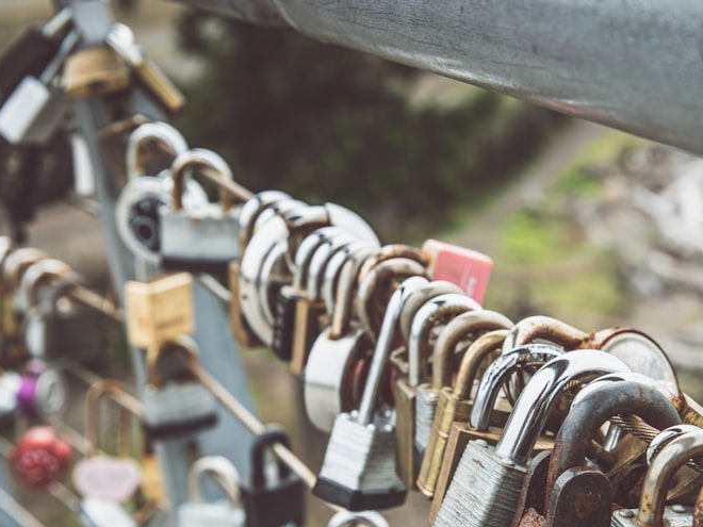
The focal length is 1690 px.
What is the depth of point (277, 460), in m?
0.871
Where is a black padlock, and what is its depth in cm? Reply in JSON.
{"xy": [272, 492], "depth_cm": 86.3}
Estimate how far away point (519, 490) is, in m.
0.551
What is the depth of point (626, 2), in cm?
43.8
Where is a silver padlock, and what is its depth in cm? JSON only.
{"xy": [499, 480], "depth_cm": 55.0}
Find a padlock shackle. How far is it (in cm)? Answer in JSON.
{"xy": [385, 347], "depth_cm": 61.4}
